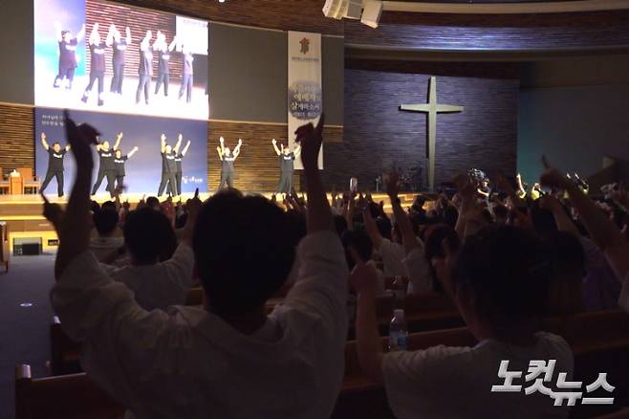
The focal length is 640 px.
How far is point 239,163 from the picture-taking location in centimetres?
1652

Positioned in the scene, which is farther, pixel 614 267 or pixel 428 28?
pixel 428 28

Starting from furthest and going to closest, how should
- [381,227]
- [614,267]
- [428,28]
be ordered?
[428,28], [381,227], [614,267]

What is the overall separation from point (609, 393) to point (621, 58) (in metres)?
18.4

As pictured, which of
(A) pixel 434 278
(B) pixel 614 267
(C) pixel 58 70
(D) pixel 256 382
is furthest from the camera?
(C) pixel 58 70

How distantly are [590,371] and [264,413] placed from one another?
2.70m

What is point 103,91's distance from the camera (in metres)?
13.8

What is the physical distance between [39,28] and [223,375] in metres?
13.6

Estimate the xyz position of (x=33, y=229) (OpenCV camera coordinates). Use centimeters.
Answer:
(-479, 33, 1089)

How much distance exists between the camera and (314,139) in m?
1.39

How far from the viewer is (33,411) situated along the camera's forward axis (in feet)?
7.27

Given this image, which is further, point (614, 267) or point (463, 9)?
point (463, 9)

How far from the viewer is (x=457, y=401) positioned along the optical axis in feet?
4.44

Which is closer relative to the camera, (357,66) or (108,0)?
(108,0)

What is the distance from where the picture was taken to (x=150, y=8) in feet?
47.8

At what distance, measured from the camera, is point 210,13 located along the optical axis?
15.6 metres

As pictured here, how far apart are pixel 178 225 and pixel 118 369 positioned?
437cm

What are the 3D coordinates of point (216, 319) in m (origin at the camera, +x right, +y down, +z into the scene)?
(-0.17, 0.19, 1.11)

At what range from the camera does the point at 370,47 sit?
18047 millimetres

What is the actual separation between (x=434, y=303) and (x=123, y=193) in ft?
39.8

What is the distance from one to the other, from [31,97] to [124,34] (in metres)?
2.53

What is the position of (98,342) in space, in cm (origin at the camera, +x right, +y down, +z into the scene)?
(-36, 23, 108)

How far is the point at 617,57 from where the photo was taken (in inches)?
750
